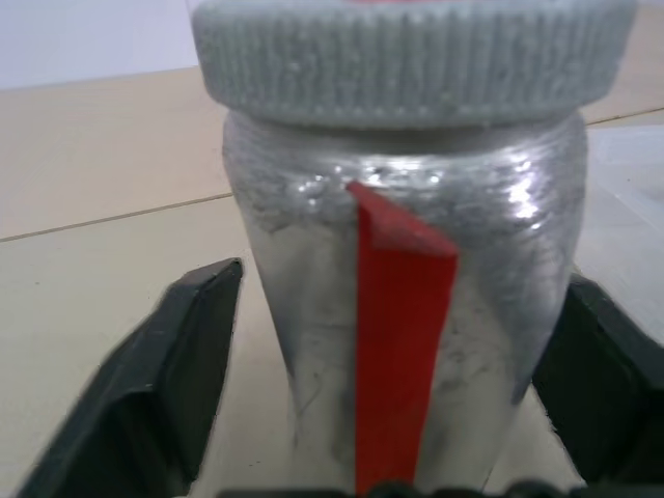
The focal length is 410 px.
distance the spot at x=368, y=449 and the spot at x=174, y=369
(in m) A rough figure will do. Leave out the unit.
0.03
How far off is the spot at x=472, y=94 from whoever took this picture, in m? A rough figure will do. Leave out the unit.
0.05
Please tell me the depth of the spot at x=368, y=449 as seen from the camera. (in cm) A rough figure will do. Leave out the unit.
7
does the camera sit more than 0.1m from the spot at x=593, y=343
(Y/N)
N.
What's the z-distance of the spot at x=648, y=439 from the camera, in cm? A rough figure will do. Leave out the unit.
6
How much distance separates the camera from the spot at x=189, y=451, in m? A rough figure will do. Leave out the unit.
0.06
